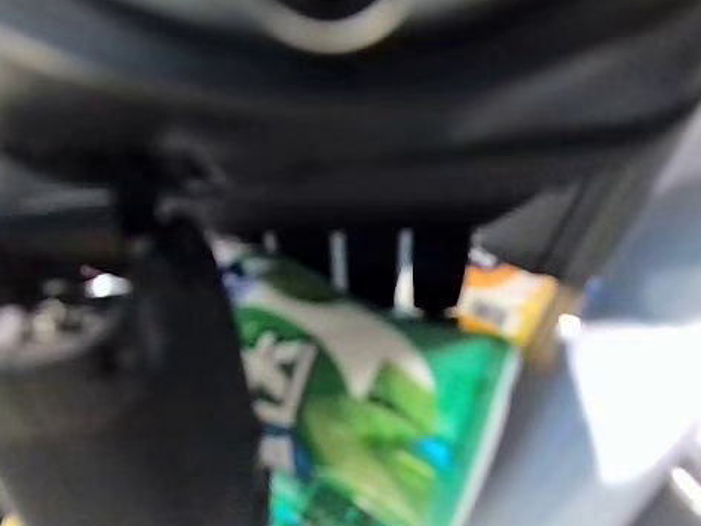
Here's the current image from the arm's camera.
* **camera-to-spot at pixel <253, 289> distance:** 0.101 m.
* **camera depth of the spot at pixel <281, 425>:** 0.094 m.
* **the spot at pixel <305, 345> camera distance:** 0.097 m.
